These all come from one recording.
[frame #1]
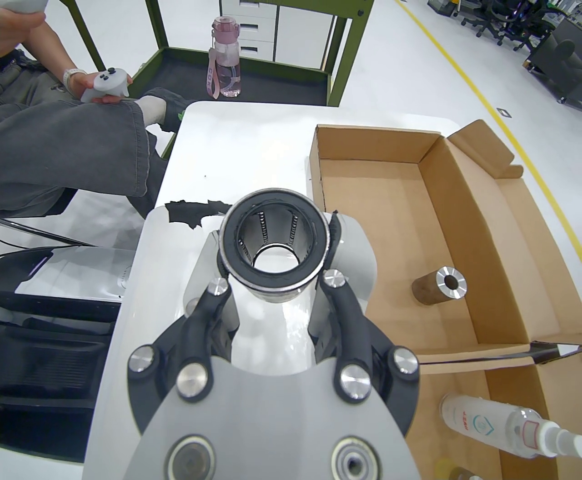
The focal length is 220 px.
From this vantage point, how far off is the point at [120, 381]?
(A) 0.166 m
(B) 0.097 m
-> A
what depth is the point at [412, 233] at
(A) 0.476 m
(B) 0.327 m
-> B
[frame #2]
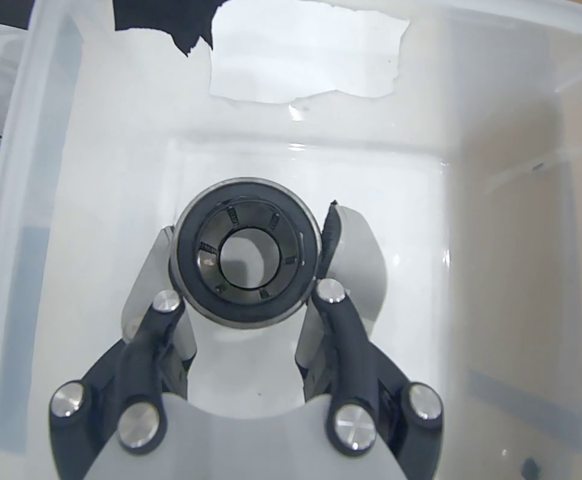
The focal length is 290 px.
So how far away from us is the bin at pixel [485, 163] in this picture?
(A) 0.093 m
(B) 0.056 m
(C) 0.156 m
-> C
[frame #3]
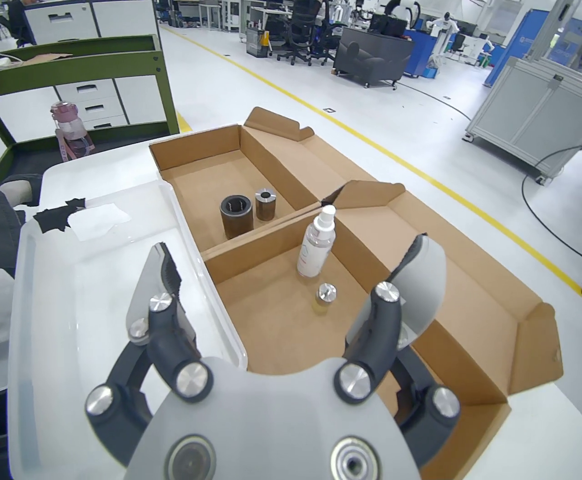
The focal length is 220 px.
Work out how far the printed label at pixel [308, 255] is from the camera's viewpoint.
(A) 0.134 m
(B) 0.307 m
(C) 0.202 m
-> B
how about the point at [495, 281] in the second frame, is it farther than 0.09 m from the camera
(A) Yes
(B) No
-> A
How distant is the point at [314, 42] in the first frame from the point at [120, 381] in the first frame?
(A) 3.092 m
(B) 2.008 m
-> B
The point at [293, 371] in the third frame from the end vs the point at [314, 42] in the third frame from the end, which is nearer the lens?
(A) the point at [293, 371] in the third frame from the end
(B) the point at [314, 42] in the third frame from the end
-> A
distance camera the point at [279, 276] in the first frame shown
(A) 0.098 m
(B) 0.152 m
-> A
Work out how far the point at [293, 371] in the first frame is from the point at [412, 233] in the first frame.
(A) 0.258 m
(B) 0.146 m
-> A
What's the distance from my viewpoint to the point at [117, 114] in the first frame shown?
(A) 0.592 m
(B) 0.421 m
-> B
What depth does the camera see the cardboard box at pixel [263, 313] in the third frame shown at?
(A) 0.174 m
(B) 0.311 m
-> B
